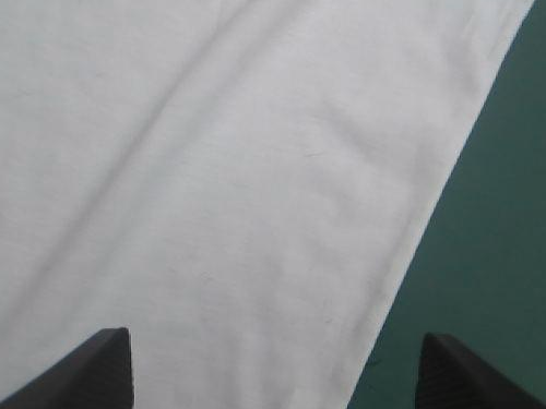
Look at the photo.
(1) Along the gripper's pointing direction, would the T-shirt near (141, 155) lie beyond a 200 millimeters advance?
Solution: No
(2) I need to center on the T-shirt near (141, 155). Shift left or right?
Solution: Left, judging by the image.
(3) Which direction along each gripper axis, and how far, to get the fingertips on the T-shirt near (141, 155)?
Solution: Move 57 millimeters left, 20 millimeters up and 124 millimeters forward.
